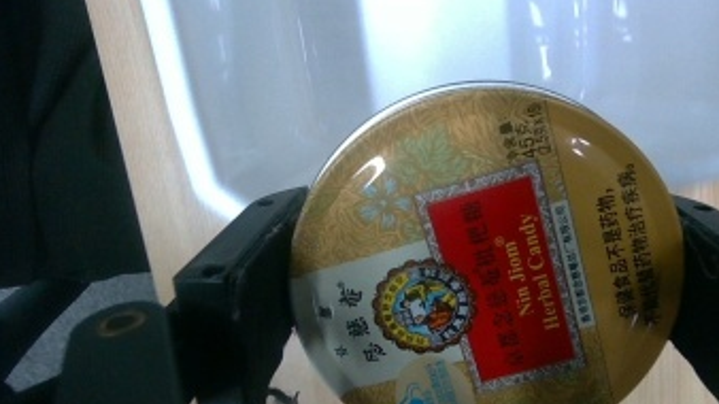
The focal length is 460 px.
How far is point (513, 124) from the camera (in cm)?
7.4
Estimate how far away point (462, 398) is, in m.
0.085
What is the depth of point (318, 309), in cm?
8.2
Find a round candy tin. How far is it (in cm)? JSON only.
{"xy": [488, 245], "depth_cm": 7.8}
